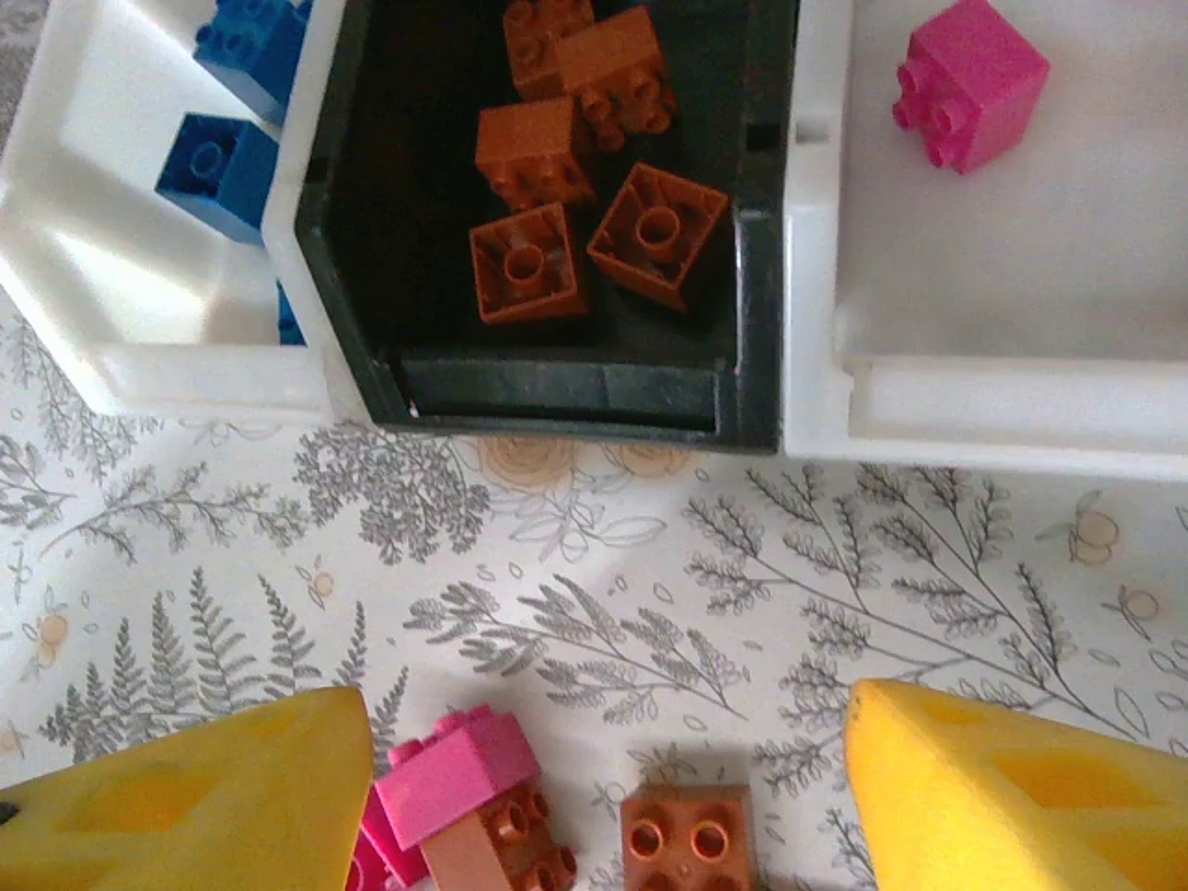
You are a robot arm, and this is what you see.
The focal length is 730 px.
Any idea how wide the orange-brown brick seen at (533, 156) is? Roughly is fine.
4 cm
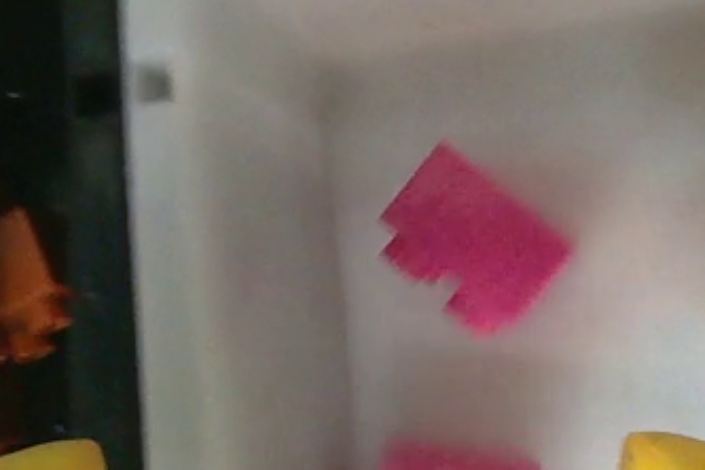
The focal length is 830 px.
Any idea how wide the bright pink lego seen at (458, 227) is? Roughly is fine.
2 cm
